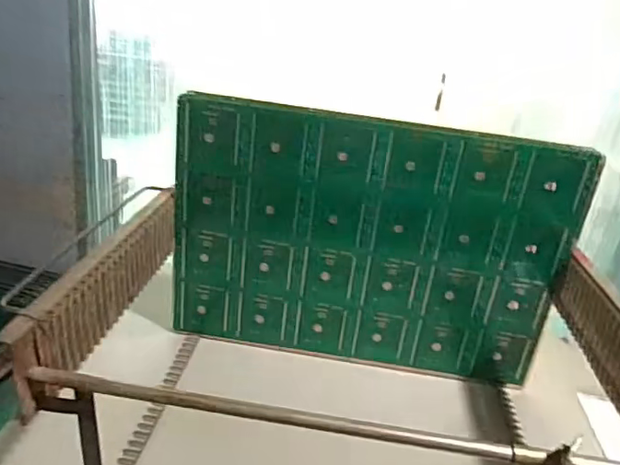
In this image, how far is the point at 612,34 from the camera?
1.542 m

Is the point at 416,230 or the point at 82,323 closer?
the point at 82,323

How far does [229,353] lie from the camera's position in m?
0.749

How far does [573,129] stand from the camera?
5.459 feet

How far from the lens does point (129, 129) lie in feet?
5.635

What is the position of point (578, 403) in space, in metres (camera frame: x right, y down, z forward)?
(0.375, 0.240, 0.771)

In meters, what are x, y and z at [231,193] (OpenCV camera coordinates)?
(-0.102, -0.050, 0.718)

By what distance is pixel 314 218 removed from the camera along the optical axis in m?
0.718

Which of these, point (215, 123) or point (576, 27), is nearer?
point (215, 123)

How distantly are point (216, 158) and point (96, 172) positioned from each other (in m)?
1.191

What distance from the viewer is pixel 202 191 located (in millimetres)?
713

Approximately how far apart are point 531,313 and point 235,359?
0.403 meters

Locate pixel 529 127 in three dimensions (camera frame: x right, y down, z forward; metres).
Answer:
(0.672, -0.320, 1.701)

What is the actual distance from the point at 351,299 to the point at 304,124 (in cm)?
24.9

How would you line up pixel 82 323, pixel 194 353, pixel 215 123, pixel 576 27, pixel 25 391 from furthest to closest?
pixel 576 27 > pixel 194 353 > pixel 215 123 > pixel 82 323 > pixel 25 391

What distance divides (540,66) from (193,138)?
51.37 inches

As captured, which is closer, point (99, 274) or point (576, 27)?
point (99, 274)

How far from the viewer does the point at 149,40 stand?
1.600 meters

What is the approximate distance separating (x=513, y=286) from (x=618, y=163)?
1.165 metres

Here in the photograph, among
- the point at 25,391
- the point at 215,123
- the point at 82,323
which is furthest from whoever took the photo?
the point at 215,123

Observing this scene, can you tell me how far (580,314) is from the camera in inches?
25.65

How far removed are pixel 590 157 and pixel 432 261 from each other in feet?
0.729

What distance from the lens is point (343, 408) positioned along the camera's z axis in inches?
31.28
